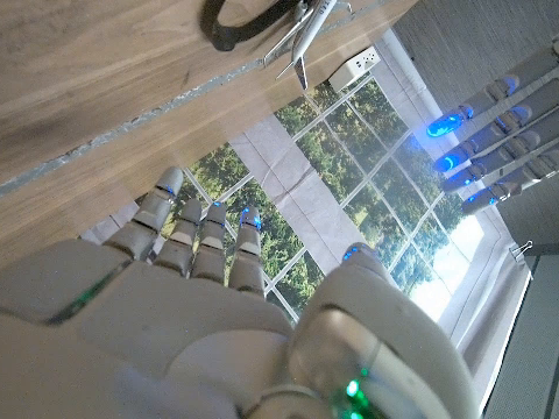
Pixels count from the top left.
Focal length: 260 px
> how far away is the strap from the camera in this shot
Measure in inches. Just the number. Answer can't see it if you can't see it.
8.4
